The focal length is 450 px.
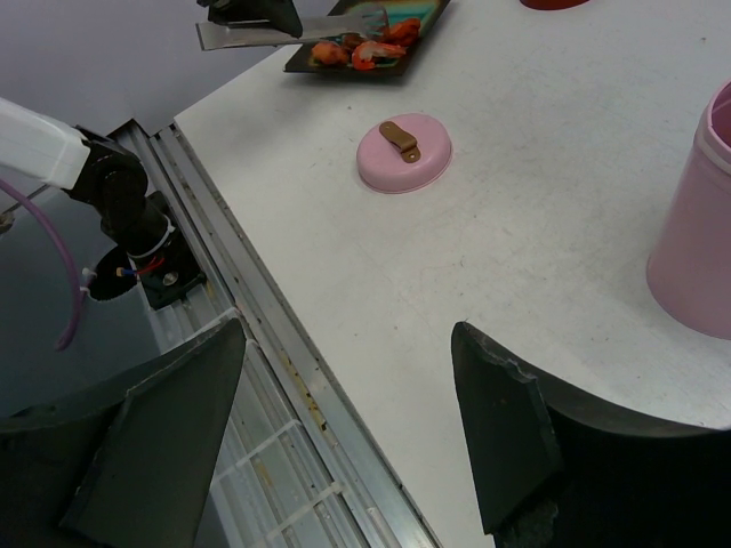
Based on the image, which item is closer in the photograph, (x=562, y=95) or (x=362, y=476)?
(x=362, y=476)

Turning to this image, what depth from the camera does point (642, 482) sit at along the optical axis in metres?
0.052

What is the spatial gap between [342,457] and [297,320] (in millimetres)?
144

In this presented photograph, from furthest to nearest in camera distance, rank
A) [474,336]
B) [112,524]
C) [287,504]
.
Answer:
[287,504] → [474,336] → [112,524]

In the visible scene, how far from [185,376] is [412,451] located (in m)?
0.276

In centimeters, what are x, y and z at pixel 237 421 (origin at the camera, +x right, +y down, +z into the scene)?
(-11.7, 12.8, 40.4)

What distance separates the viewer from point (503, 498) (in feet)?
0.313

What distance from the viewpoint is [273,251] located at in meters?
0.500

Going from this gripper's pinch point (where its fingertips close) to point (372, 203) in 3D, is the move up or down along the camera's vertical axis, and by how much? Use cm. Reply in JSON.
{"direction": "up", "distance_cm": 10.2}

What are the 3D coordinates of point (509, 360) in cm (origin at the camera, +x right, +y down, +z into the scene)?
(3.5, 1.9, 10.7)

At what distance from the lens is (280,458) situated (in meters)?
0.374

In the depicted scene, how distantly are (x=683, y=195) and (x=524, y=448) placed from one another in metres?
0.272

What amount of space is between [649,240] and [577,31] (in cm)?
32.8

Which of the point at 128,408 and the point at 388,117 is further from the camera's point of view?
the point at 388,117

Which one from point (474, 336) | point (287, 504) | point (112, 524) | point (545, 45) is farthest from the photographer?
point (545, 45)

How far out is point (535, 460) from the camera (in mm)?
78

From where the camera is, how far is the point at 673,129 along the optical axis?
430 mm

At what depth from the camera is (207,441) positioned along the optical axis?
4.54 inches

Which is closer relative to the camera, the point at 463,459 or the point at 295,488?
the point at 463,459

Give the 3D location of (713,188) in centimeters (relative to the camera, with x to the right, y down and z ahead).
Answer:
(19.4, -5.1, 24.7)

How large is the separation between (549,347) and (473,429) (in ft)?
0.858

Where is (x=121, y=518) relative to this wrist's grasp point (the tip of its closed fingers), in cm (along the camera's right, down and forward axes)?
(-3.5, 2.4, -7.4)

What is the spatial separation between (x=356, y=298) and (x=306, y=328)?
0.056m

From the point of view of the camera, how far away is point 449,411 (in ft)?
1.148

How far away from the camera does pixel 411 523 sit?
319 millimetres

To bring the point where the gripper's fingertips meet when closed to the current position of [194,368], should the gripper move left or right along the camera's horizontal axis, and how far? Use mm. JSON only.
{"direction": "left", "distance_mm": 34}

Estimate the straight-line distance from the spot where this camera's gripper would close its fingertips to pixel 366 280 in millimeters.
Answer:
293
